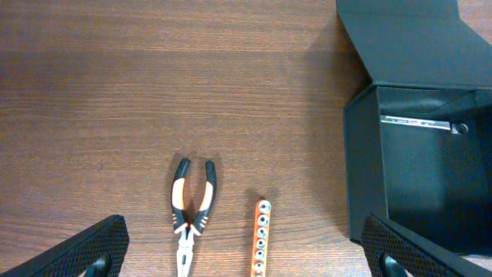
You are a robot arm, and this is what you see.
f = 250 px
### Camera view: the pliers at (178,192) left or right of the gripper? Use a full sentence.
The pliers at (178,192) lies to the gripper's left.

### I want to know the distance between the gripper fingertips and the rail at (260,238). I need it in millimeters. Use a full sentence.
From the fingertips, the distance to the rail at (260,238) comes to 223 mm.

### If the hand keeps moving straight where it points, how far until the fingertips are level with the pliers at (178,192), in millimeters? Use a full sentence.
The gripper's remaining advance to be level with the pliers at (178,192) is 176 mm.

